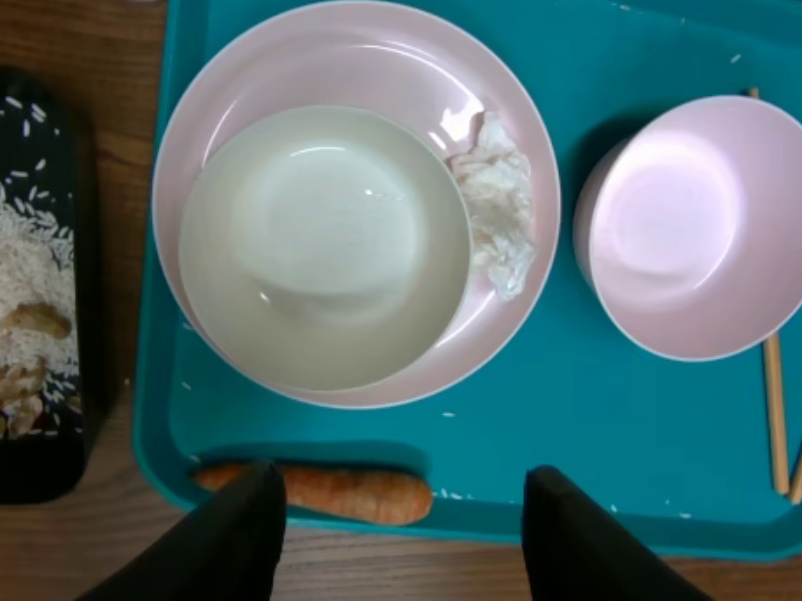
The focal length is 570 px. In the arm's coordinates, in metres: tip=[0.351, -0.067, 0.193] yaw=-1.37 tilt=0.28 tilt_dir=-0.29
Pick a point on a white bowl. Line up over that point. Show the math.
White bowl: at (324, 233)
Where the gripper would land: (351, 275)
Gap right in the picture ~ -0.012 m
Gap up in the picture ~ 0.021 m
Picture right, in the arm's axes = (cos(yaw), sin(yaw)) = (cos(-1.37), sin(-1.37)) = (0.199, -0.980)
Picture up, in the arm's axes = (-sin(yaw), cos(yaw)) = (0.980, 0.199)
Move = gap right * picture right + gap up * picture up = -0.012 * (0.199, -0.980) + 0.021 * (0.980, 0.199) = (0.018, 0.016) m
Goal = tip + move = (0.351, -0.067) + (0.018, 0.016) = (0.369, -0.051) m
Length of the move = sqrt(0.018**2 + 0.016**2) = 0.024 m
Already lined up (within 0.02 m)? 0.024 >= 0.02, so no
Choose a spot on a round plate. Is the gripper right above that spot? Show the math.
Round plate: at (366, 55)
Where the gripper would land: (351, 275)
Gap right in the picture ~ 0.008 m
Gap up in the picture ~ 0.103 m
Picture right, in the arm's axes = (cos(yaw), sin(yaw)) = (cos(-1.37), sin(-1.37)) = (0.199, -0.980)
Picture up, in the arm's axes = (-sin(yaw), cos(yaw)) = (0.980, 0.199)
Move = gap right * picture right + gap up * picture up = 0.008 * (0.199, -0.980) + 0.103 * (0.980, 0.199) = (0.103, 0.013) m
Goal = tip + move = (0.351, -0.067) + (0.103, 0.013) = (0.454, -0.054) m
Length of the move = sqrt(0.103**2 + 0.013**2) = 0.104 m
Lined up (within 0.02 m)? 0.104 >= 0.02, so no
